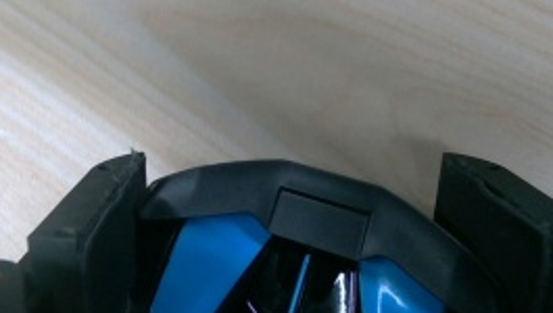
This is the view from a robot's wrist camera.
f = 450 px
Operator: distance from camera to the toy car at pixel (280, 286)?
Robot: It's 7.6 cm away.
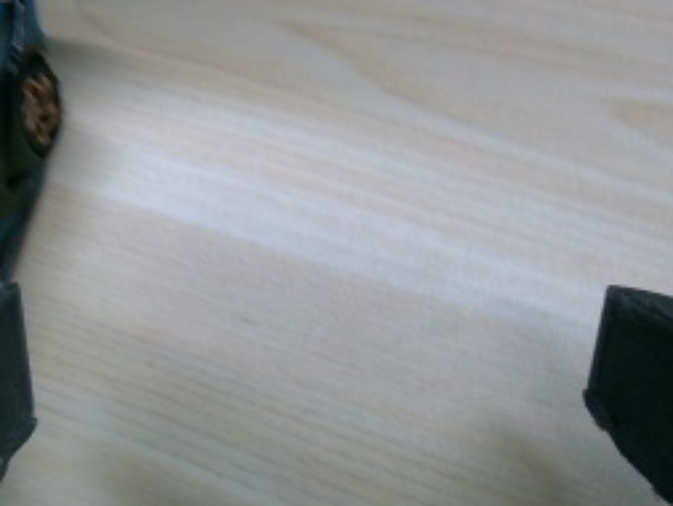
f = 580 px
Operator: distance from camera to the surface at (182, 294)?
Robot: It's 12.3 cm away.
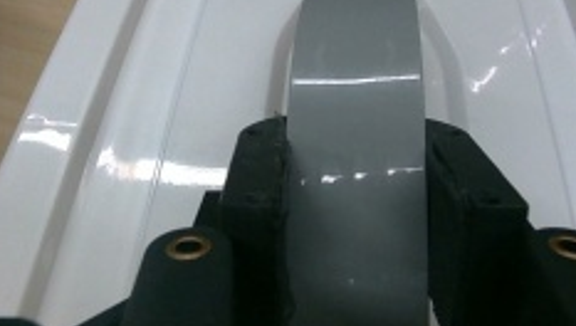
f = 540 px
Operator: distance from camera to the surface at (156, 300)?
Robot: It's 6.3 cm away.
